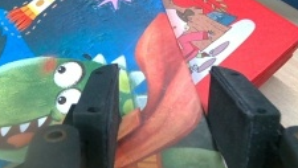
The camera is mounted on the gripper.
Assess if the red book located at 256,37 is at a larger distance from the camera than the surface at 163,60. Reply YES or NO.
YES
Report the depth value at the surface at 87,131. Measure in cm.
Somewhere near 7 cm.
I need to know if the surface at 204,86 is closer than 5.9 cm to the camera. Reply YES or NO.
NO
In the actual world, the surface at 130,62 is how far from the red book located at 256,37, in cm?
It's about 7 cm.
